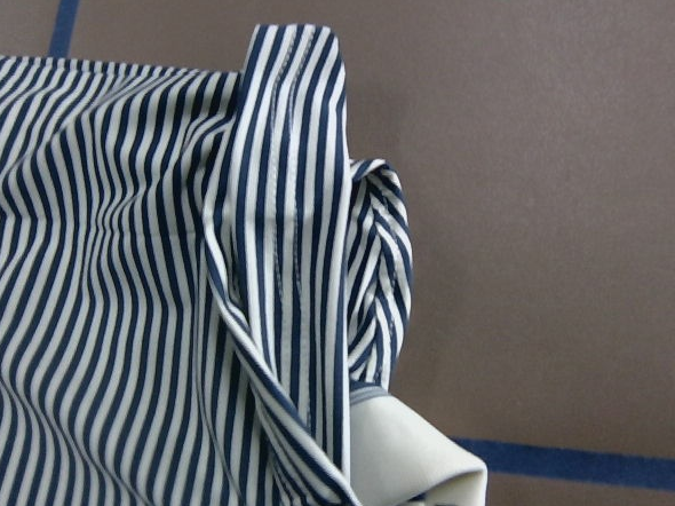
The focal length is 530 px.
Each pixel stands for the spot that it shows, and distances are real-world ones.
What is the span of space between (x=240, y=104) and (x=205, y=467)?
0.433 ft

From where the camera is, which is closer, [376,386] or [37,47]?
[376,386]

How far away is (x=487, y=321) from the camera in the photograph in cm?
18.7

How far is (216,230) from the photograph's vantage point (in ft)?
0.646

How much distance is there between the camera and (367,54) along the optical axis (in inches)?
8.56

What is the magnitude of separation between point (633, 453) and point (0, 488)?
22.2cm

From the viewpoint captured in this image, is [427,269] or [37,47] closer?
[427,269]

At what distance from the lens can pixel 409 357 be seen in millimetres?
189

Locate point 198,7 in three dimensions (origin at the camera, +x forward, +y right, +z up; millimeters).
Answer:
(235, -62, 109)

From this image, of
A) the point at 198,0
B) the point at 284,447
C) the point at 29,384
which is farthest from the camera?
the point at 198,0

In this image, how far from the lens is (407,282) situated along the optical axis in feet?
0.627

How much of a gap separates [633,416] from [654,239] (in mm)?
61

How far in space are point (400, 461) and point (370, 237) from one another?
3.04 inches

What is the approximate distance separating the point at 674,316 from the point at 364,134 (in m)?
0.128

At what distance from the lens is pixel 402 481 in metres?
0.171

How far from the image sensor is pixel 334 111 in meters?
0.197

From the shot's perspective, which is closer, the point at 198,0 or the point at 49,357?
the point at 49,357

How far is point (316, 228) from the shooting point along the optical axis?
7.66 inches

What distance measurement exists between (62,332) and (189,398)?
0.192 ft

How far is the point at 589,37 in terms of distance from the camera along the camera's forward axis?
0.205m

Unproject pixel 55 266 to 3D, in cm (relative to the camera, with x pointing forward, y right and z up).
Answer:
(21.3, -11.2, -0.5)

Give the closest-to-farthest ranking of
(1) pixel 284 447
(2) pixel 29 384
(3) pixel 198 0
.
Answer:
(1) pixel 284 447 → (2) pixel 29 384 → (3) pixel 198 0

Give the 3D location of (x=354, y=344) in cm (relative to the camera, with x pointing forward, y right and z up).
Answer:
(19.3, 0.6, -3.3)
